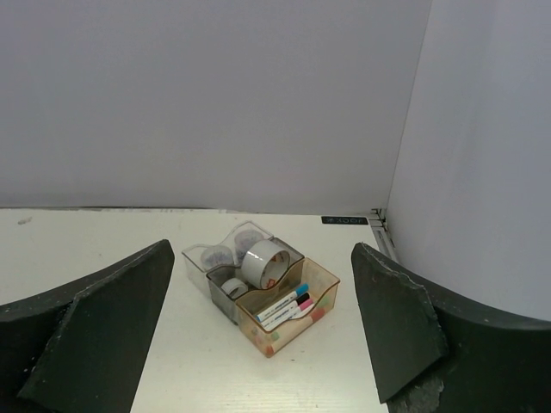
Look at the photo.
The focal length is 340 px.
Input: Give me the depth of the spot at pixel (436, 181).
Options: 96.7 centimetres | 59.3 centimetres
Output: 59.3 centimetres
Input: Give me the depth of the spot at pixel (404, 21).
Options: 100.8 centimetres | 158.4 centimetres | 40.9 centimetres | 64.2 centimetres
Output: 64.2 centimetres
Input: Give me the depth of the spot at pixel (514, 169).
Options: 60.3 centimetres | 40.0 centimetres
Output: 40.0 centimetres
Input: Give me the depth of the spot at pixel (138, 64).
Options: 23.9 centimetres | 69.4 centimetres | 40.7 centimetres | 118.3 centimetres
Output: 69.4 centimetres
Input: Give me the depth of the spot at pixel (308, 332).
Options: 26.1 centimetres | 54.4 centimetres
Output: 54.4 centimetres
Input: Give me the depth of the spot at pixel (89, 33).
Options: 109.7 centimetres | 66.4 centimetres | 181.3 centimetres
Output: 66.4 centimetres
